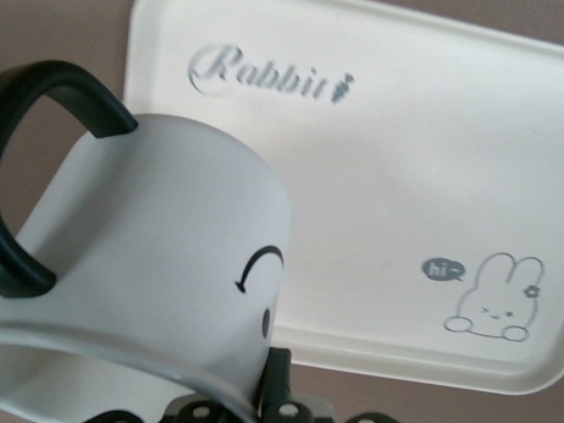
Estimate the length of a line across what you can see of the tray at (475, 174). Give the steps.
True size ≈ 22.1 cm
Opposite edges: (336, 368), (420, 13)
Size in pixels = √((420 − 336)² + (368 − 13)²) = 365 px
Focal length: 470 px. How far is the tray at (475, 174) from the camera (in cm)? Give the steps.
Distance from the camera = focal length × true size ÷ size in pixels = 470 × 22.1 ÷ 365 = 28.5 cm
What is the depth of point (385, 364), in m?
0.319
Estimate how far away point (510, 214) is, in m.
0.285
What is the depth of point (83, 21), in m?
0.243
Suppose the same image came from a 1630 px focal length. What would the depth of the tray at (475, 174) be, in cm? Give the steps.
Distance from the camera = focal length × true size ÷ size in pixels = 1630 × 22.1 ÷ 365 = 98.7 cm
